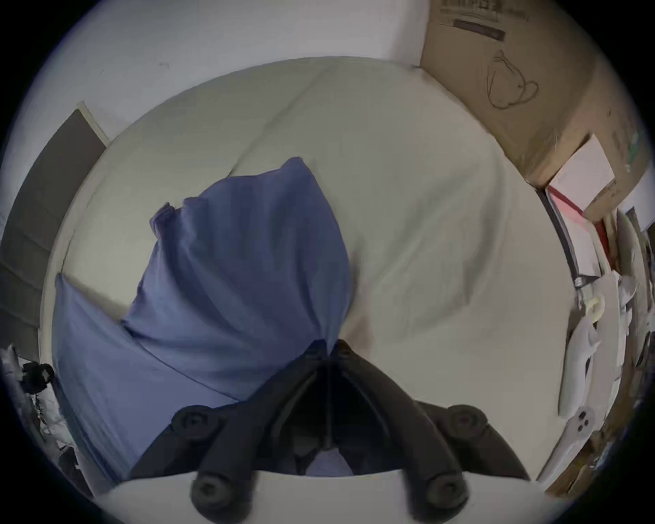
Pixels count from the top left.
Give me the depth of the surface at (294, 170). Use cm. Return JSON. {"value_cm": 16}
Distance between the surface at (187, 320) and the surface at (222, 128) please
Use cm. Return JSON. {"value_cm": 25}
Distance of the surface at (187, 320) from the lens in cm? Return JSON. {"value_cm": 12}
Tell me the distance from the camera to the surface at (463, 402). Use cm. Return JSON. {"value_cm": 9}
